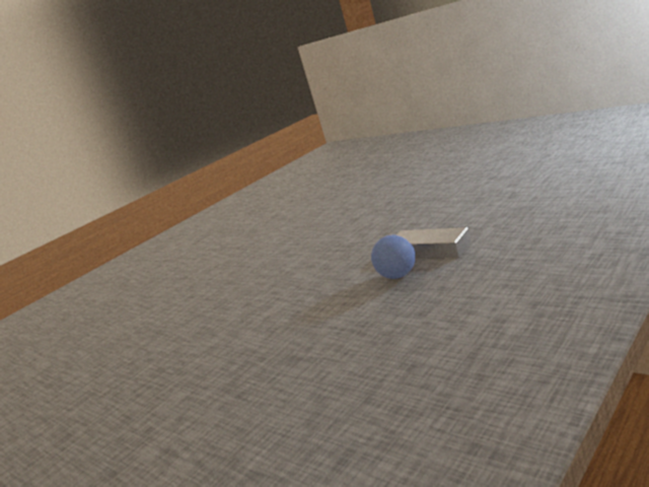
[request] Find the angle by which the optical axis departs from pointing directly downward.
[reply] 70°
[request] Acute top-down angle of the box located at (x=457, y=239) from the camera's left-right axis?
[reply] 33°
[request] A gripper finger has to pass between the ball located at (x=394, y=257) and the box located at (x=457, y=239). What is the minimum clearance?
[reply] 2.1 cm
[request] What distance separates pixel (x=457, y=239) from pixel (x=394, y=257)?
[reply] 9.4 cm
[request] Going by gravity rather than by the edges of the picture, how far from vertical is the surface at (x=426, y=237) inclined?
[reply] 89°
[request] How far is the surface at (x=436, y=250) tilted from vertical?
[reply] 0°
